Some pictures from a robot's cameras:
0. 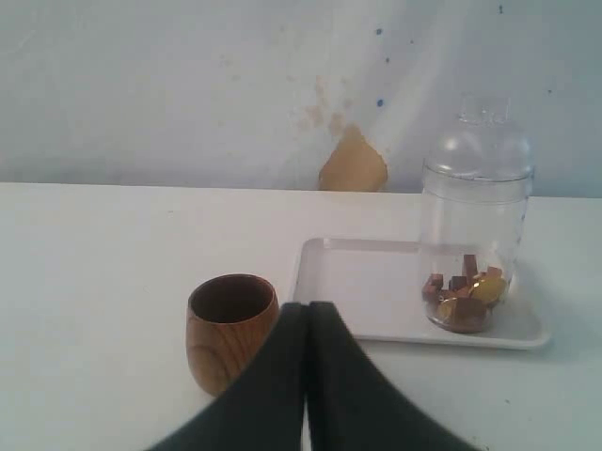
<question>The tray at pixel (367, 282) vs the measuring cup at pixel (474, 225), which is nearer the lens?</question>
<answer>From the camera's viewpoint, the closer of the tray at pixel (367, 282) and the measuring cup at pixel (474, 225) is the measuring cup.</answer>
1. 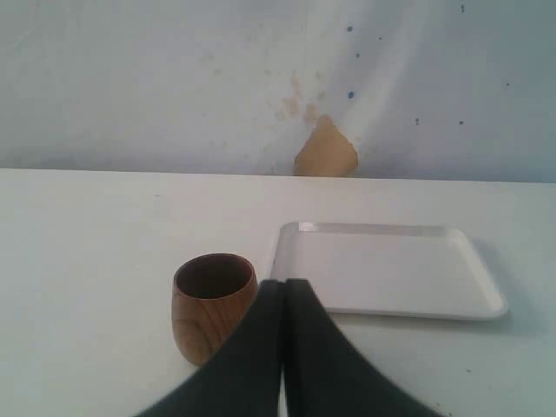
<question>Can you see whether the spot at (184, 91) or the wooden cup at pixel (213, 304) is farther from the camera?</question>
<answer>Comparing the wooden cup at pixel (213, 304) and the spot at (184, 91), the more distant object is the spot at (184, 91).</answer>
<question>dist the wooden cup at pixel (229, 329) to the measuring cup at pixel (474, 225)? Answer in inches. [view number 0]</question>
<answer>As the crow flies, the wooden cup at pixel (229, 329) to the measuring cup at pixel (474, 225) is 8.4 in.</answer>
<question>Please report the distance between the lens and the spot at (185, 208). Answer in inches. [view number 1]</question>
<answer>Along the camera's viewing axis, the spot at (185, 208) is 24.8 in out.</answer>
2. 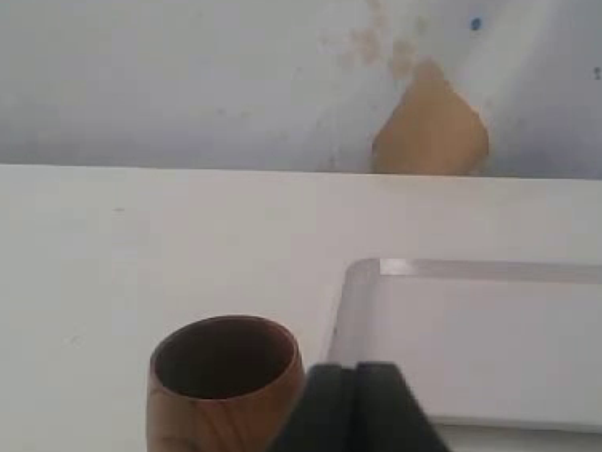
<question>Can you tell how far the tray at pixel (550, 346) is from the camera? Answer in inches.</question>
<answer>The tray at pixel (550, 346) has a depth from the camera of 18.9 in.</answer>
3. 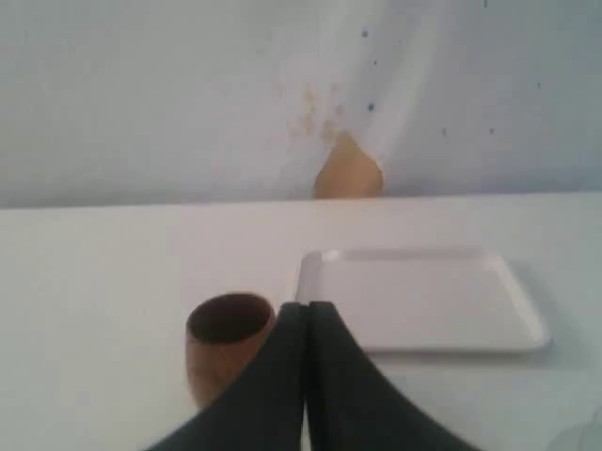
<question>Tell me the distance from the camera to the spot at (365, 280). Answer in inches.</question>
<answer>The depth at the spot at (365, 280) is 20.1 in.</answer>
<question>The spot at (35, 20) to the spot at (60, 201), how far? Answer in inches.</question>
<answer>The spot at (35, 20) and the spot at (60, 201) are 11.7 in apart.</answer>
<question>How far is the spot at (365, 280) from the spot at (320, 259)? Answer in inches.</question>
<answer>The spot at (365, 280) and the spot at (320, 259) sit about 2.7 in from each other.</answer>
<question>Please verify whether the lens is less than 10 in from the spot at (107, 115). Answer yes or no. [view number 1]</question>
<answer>No</answer>
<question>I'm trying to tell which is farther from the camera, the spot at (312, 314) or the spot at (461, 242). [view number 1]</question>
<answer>Between the spot at (312, 314) and the spot at (461, 242), the greater distance from the camera belongs to the spot at (461, 242).</answer>
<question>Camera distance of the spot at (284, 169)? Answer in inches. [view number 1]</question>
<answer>The depth of the spot at (284, 169) is 30.5 in.</answer>
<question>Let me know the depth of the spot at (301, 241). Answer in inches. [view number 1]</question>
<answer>The camera sees the spot at (301, 241) at a depth of 21.2 in.</answer>
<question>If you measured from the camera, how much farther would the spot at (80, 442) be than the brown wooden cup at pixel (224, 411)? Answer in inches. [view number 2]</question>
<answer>Relative to the camera, the spot at (80, 442) is deeper than the brown wooden cup at pixel (224, 411) by 3.9 in.</answer>
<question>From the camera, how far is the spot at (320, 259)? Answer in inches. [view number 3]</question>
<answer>The spot at (320, 259) lies at roughly 22.0 in from the camera.</answer>
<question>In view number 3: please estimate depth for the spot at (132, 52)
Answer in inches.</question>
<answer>The distance from the camera to the spot at (132, 52) comes out to 27.5 in.</answer>
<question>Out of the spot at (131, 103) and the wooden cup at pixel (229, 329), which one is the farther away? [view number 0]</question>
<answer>Checking the spot at (131, 103) against the wooden cup at pixel (229, 329), the farther from the camera turns out to be the spot at (131, 103).</answer>
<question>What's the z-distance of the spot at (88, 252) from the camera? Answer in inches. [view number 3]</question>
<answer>In camera coordinates, the spot at (88, 252) has a depth of 24.2 in.</answer>
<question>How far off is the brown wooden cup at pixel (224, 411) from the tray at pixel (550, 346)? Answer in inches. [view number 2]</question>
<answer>The tray at pixel (550, 346) and the brown wooden cup at pixel (224, 411) sit about 9.6 in from each other.</answer>
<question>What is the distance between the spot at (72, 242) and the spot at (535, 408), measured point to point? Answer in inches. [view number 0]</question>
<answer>A string stretched from the spot at (72, 242) to the spot at (535, 408) would measure 20.9 in.</answer>
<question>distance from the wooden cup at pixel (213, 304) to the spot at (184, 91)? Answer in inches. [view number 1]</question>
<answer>distance from the wooden cup at pixel (213, 304) to the spot at (184, 91) is roughly 19.7 in</answer>
